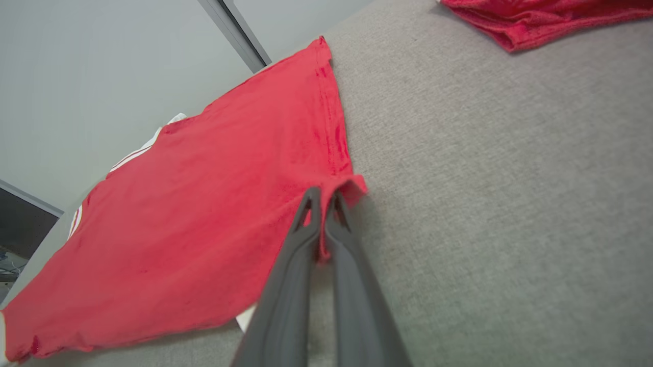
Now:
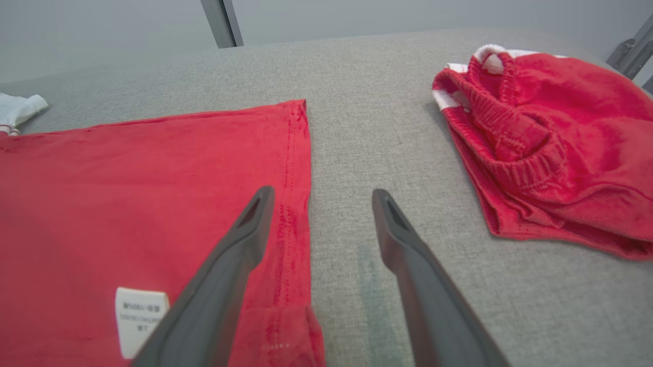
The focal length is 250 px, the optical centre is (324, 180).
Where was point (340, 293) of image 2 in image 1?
[395, 135]
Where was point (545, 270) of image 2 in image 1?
[570, 55]
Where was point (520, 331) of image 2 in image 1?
[560, 99]
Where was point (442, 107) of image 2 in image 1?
[440, 0]
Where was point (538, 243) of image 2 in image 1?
[558, 42]
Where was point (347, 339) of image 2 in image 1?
[410, 156]
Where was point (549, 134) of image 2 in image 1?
out of view
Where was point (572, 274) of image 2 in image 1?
[599, 48]
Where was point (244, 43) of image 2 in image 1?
hidden
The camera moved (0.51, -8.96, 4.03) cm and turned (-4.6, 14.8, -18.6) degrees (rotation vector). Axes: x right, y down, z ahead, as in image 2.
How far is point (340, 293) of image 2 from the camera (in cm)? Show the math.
Match in image 1: (395, 135)
Lens distortion: small
With the camera's turn undone = (395, 135) rotated by (4.6, -14.8, 18.6) degrees = (344, 131)
Shift in y = 131 - 293 = -162 px
Pixels from centre = 131 - 180 = -49 px
Depth = (focal length × move down - pixels from centre × move ahead) / shift = (250 × (-8.96) - (-49) × 4.03) / (-162) = (-2240 - (-197.47)) / (-162) = -2042.53 / (-162) = 12.6 cm
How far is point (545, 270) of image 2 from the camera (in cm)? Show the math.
Match in image 1: (570, 55)
Lens distortion: too large to triangulate
Estimated depth ≈ 12.8 cm
